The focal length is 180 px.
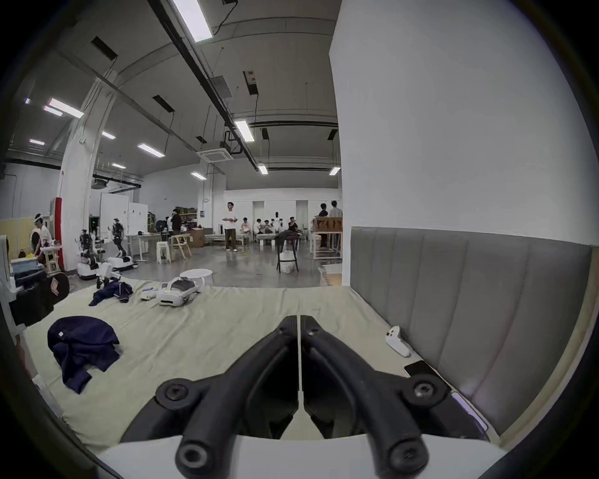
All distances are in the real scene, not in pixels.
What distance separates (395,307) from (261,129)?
25.930 ft

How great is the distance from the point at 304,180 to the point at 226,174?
141.71 inches

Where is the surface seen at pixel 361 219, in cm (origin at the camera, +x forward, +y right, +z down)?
(108.9, 39.8, -13.5)

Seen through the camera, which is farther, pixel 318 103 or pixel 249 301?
pixel 318 103

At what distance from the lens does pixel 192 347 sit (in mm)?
444

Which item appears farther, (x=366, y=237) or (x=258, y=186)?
(x=258, y=186)

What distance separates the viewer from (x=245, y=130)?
12.899 ft

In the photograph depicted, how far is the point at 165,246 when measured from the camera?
3621mm

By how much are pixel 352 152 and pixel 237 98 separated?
228.13 inches

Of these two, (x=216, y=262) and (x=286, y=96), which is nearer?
(x=216, y=262)

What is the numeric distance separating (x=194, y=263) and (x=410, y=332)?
4.495m

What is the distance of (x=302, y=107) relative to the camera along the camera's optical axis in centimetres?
506.2

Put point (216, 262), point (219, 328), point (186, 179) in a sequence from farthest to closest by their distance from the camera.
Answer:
1. point (186, 179)
2. point (216, 262)
3. point (219, 328)

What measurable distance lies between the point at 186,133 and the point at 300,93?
5.018 meters

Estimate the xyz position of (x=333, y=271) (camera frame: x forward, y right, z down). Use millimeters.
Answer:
(3174, 610, 578)

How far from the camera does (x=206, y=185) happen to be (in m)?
7.279

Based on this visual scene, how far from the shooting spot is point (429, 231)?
1.371 feet

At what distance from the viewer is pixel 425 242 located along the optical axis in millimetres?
423

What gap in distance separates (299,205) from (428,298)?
23.918ft

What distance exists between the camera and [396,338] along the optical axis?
0.456 meters

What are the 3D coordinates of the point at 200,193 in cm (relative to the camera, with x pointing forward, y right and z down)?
(714.8, -452.8, -215.1)

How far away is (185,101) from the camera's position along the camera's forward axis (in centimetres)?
390.5

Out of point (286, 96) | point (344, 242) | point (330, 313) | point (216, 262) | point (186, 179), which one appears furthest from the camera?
point (186, 179)
